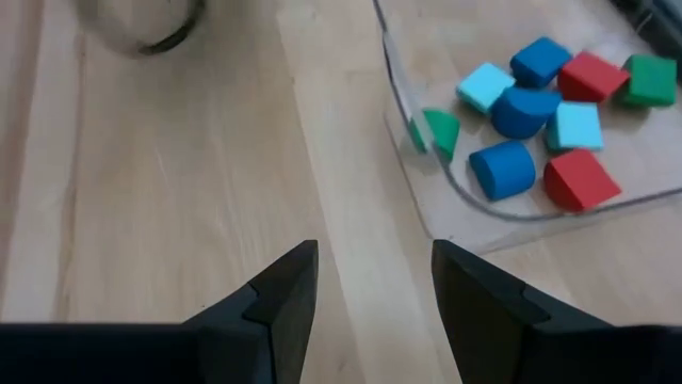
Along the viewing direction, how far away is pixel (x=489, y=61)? Roughly 0.296 metres.
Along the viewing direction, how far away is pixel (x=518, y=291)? Roughly 0.070 metres.
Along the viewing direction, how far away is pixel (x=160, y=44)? Roughly 0.332 metres.
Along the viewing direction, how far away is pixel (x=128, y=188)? Roughly 0.271 metres.
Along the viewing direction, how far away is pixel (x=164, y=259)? Roughly 0.246 metres.
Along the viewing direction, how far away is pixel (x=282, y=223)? Roughly 0.252 metres.
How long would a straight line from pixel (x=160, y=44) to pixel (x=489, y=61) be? About 0.307 metres.
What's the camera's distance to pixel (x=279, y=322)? Looks like 0.063 metres.
